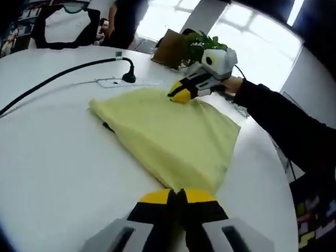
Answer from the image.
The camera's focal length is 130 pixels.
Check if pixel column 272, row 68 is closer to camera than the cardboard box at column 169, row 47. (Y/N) N.
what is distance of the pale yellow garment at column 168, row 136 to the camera Somewhere near 18.9cm.
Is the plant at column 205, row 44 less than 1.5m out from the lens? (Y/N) Y.
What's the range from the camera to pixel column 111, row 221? Looks like 7.5cm.
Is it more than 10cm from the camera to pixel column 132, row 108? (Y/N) Y.
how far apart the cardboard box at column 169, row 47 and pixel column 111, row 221 Looks like 90.5cm.
